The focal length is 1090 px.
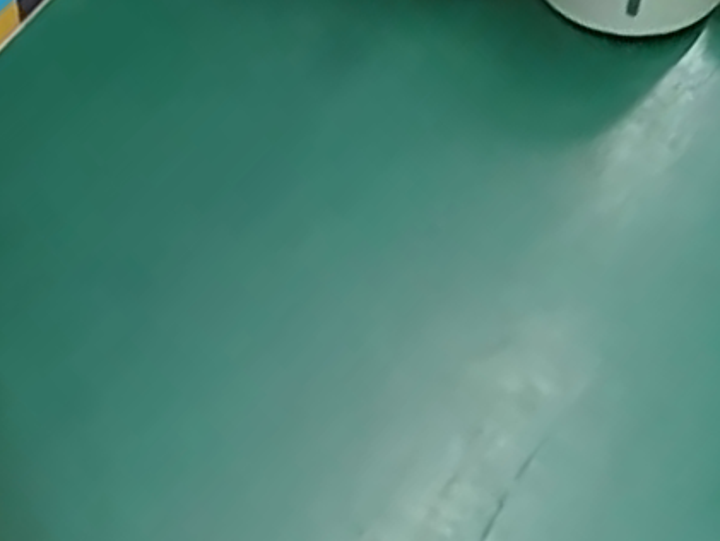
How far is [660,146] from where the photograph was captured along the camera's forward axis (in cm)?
33.5

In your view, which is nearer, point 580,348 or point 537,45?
point 580,348

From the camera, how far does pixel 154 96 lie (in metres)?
0.340

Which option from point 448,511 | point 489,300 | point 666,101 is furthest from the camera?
point 666,101

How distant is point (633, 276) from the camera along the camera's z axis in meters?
0.313

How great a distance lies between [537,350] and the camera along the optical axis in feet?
0.995

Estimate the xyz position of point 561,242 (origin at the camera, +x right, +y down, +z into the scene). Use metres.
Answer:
(0.058, -0.008, 0.321)

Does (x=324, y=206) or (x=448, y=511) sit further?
(x=324, y=206)

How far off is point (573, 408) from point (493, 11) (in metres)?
0.140

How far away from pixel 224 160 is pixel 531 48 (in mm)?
107

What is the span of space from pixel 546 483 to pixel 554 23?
6.05 inches

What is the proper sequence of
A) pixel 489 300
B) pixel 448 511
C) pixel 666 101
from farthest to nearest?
pixel 666 101 > pixel 489 300 > pixel 448 511

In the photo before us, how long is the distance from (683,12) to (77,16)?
0.191 m

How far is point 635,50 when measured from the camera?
1.163 ft

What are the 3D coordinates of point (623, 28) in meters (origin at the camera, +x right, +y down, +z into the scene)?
(0.083, -0.077, 0.349)

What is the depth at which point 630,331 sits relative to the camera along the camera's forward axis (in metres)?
0.306

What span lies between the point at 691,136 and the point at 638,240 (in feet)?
0.139

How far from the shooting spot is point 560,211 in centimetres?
32.7

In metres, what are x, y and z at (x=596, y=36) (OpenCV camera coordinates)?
(0.076, -0.075, 0.354)

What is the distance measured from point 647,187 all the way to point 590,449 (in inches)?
3.21

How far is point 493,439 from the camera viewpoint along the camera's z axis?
28.8 cm

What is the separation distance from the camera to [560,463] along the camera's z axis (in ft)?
0.944

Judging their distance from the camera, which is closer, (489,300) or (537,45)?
(489,300)
